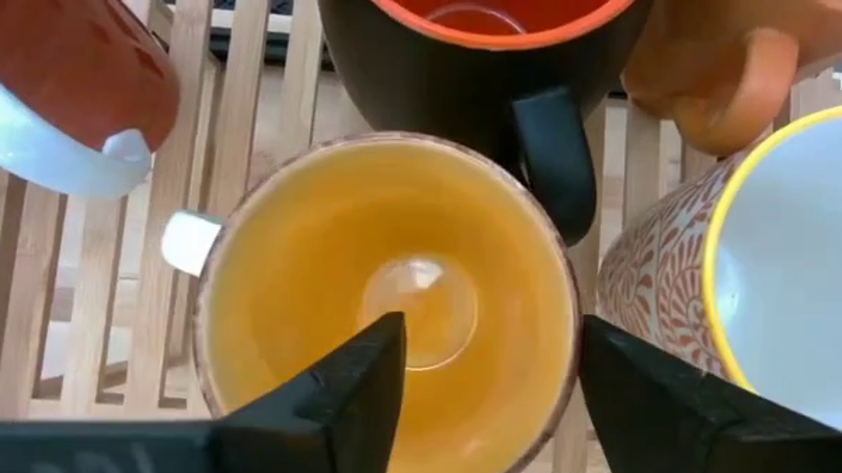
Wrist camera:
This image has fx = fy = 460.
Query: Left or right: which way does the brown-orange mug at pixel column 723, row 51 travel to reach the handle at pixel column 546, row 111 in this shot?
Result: left
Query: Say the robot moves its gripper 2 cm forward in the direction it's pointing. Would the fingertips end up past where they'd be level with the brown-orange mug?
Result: nope
